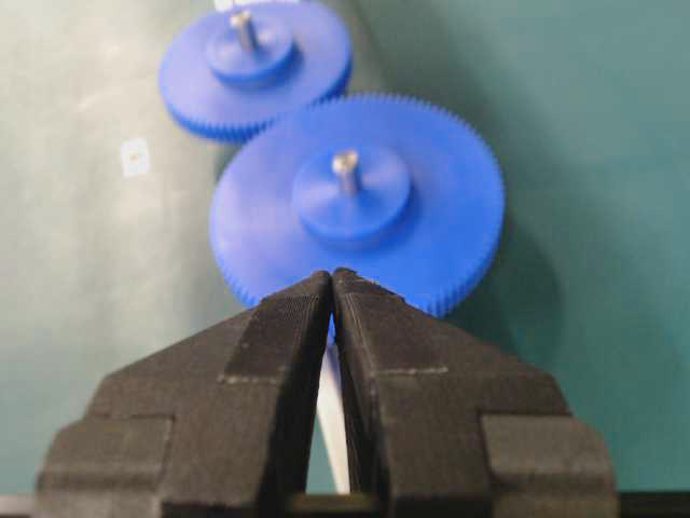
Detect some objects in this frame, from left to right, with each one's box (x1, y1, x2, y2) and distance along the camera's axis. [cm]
blue plastic gear: [158, 2, 351, 142]; 41.6 cm
blue plastic gear: [209, 95, 505, 316]; 34.2 cm
metal screw: [230, 10, 259, 52]; 40.3 cm
metal screw: [332, 150, 361, 196]; 33.1 cm

